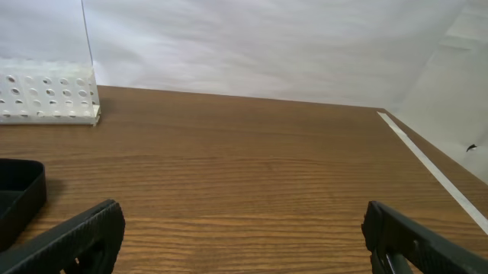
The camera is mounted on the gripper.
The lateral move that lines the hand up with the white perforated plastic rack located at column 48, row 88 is 31 cm left.
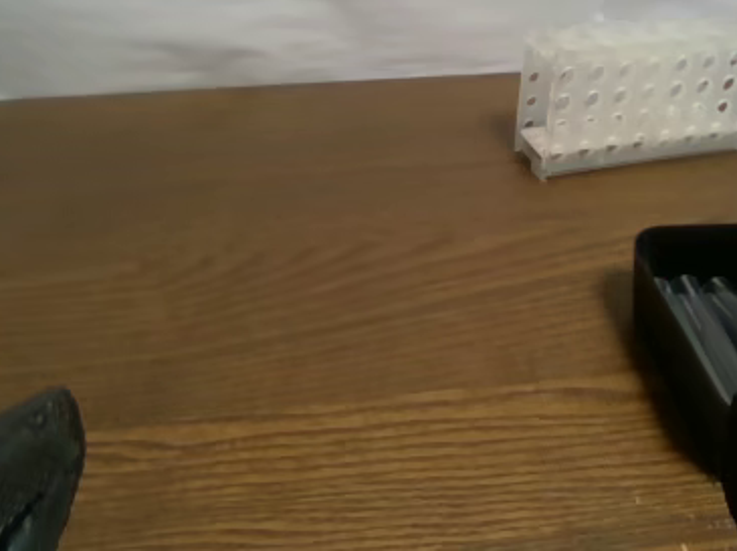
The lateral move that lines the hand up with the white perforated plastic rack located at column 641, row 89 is 15 cm right.
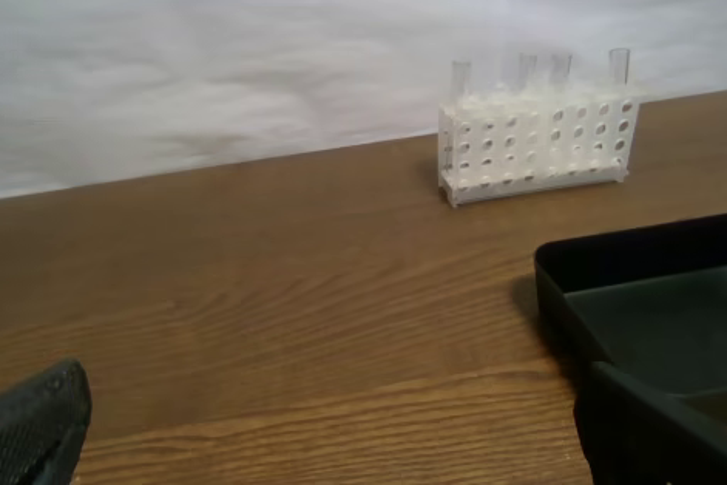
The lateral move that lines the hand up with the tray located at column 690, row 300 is 24 cm right.
